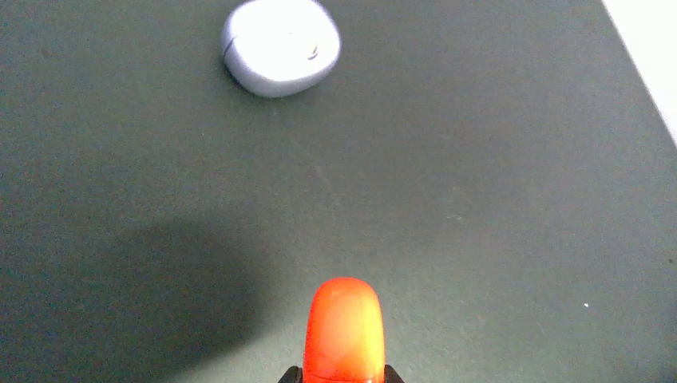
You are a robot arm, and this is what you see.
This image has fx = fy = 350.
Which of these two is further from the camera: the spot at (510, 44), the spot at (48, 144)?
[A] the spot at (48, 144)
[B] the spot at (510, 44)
B
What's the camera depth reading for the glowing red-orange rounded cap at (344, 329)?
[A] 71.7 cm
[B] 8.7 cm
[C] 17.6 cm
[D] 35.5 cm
B
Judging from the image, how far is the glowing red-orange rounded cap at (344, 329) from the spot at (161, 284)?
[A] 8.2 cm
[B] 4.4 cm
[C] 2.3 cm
A
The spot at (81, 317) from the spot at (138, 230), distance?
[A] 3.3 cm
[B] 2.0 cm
A
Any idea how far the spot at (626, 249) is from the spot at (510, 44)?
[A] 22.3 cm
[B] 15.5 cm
A
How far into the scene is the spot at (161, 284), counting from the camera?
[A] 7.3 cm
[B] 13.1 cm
B
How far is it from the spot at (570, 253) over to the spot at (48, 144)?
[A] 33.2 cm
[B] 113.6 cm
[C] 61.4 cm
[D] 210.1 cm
A
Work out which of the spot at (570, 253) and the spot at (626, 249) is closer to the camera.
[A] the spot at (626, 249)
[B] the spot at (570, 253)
B
